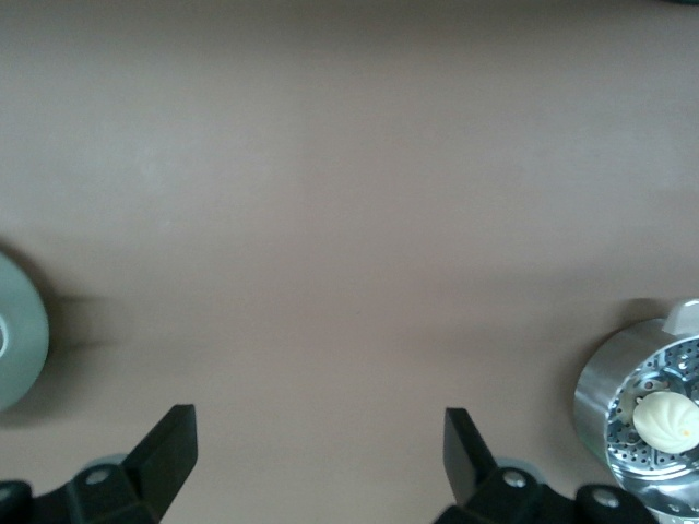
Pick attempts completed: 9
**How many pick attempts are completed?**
9 pick attempts

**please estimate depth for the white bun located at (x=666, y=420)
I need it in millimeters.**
It's about 547 millimetres away.

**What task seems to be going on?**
The robot seems to be moving a bun into or out of a steamer-like pot.

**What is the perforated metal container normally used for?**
Steaming or draining food

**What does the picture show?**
Two black gripper fingers over a plain, pale surface, with a metal container holding a white bun-like item on the right and part of a round mint-green object on the left.

